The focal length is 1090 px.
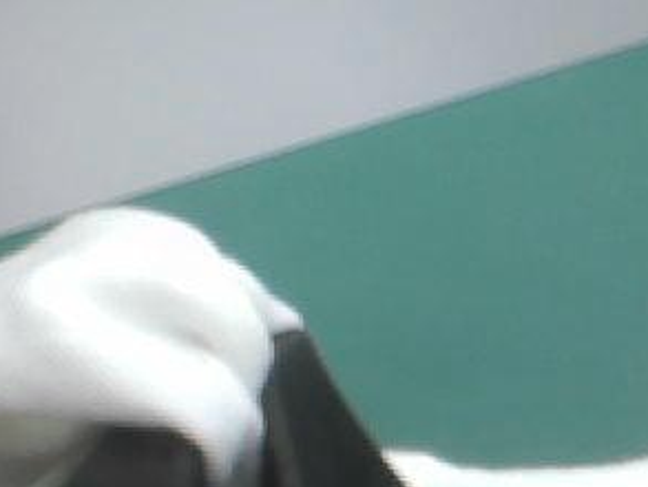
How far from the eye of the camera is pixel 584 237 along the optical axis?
74.7 centimetres

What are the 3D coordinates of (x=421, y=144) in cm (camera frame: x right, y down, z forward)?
(7.1, -7.2, 80.3)

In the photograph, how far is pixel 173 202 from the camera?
2.487 feet

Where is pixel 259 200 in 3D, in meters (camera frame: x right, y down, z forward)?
(-0.045, -0.030, 0.762)

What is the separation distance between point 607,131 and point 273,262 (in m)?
0.272

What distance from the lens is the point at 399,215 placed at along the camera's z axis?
0.756m

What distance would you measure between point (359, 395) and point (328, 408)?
56.7 centimetres

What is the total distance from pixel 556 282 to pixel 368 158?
0.523ft

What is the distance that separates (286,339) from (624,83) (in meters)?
0.784

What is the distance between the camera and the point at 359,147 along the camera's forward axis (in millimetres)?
799

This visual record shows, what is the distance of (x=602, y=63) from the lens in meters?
0.867

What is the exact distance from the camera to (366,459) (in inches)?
3.60

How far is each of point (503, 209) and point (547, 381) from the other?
0.449 ft

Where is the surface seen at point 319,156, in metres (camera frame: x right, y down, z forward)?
(-0.003, -0.063, 0.791)

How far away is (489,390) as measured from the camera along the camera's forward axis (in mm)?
667

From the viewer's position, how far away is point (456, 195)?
0.770 metres

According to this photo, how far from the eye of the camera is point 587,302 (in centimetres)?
71.2
